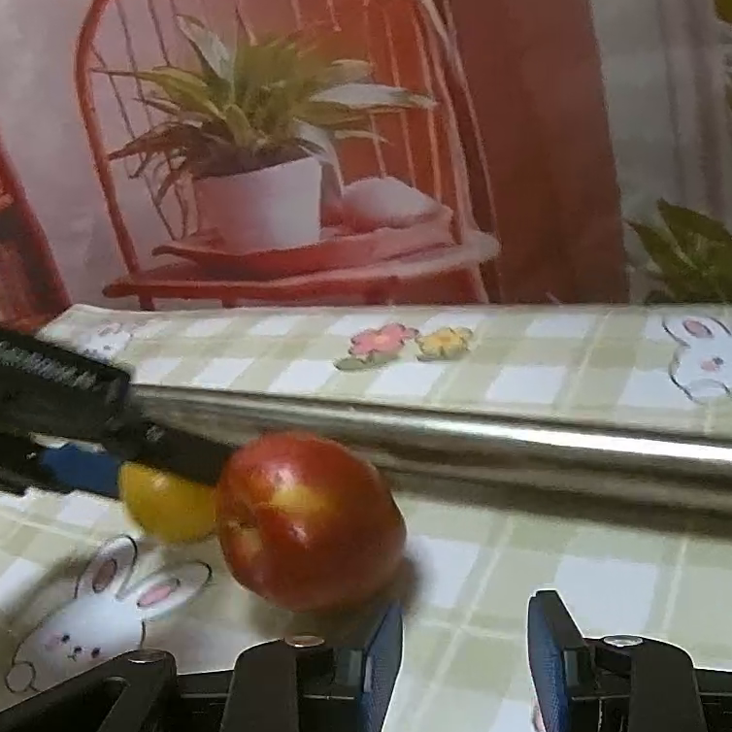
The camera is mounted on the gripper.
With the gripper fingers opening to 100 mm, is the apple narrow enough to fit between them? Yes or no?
yes
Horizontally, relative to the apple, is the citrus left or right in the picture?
left
